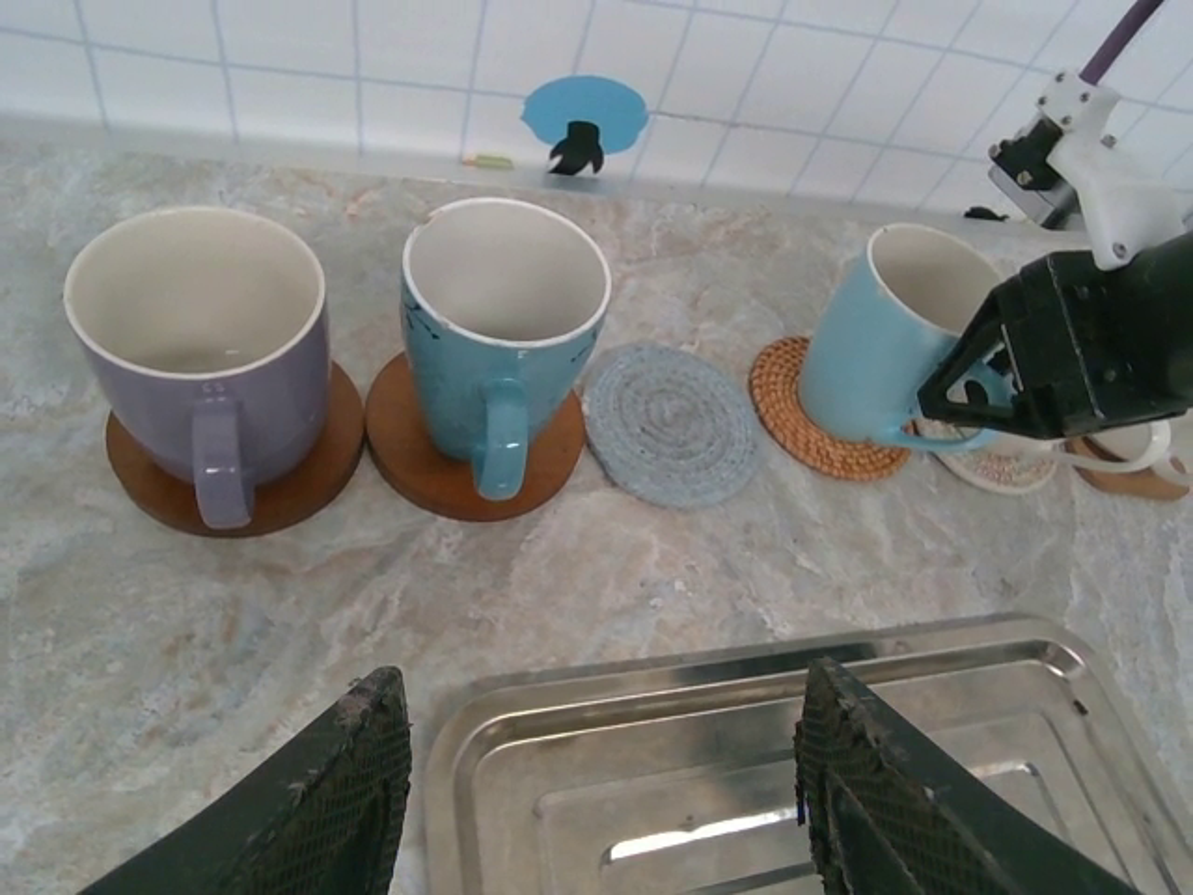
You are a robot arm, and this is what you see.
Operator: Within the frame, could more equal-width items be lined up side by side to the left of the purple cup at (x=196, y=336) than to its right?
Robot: no
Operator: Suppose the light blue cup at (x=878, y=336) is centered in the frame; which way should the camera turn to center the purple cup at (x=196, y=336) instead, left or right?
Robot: left
